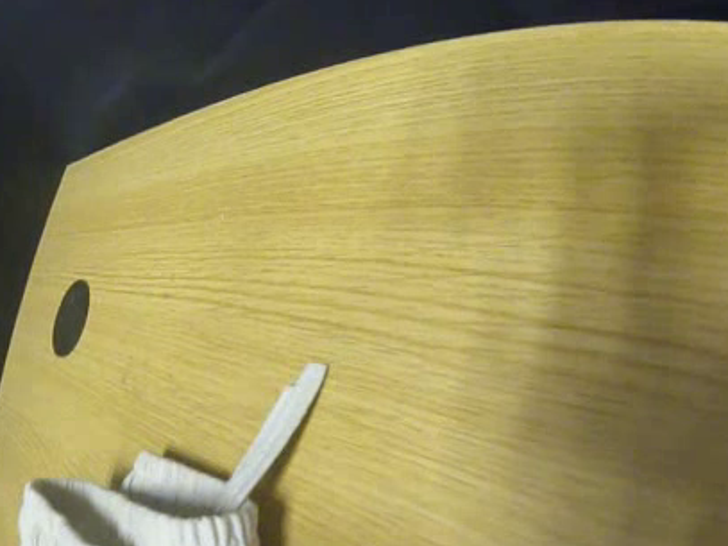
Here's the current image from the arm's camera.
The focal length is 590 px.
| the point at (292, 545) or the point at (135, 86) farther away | the point at (135, 86) |
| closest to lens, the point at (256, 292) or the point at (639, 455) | the point at (639, 455) |
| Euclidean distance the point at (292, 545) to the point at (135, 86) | 46.2 cm |
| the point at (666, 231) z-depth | 11.9 cm |
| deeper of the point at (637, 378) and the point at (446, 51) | the point at (446, 51) |
